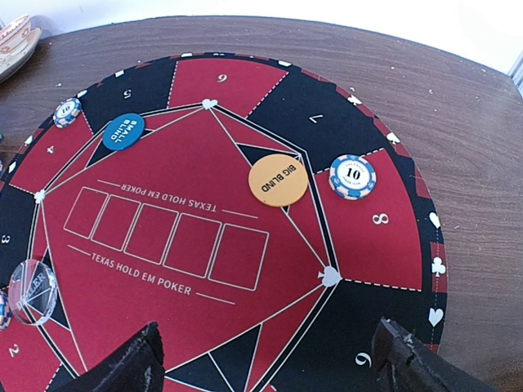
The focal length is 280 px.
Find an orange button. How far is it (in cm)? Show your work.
Position in the image: (279, 180)
Edges: (248, 180), (308, 180)
Size in pixels = 308 − 248 = 60 px
Real size ≈ 4.9 cm
Distance = focal length × real size ÷ size in pixels = 280 × 4.9 ÷ 60 = 22.9 cm
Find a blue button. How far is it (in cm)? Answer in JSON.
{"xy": [123, 131], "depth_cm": 25.5}
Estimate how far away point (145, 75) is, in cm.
30.4
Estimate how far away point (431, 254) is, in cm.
19.7
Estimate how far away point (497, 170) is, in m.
0.239
